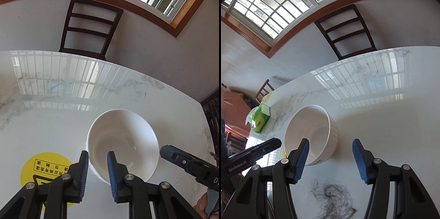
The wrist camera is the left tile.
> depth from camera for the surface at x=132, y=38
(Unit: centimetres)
79.5 centimetres
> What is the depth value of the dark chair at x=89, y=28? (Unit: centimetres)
68.5 centimetres
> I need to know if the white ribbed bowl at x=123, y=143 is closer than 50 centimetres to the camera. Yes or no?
yes
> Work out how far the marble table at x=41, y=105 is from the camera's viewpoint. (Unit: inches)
7.8 inches
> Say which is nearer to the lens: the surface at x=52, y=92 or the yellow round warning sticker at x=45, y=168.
the yellow round warning sticker at x=45, y=168
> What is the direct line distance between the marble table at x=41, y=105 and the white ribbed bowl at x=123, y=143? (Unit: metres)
0.168 metres
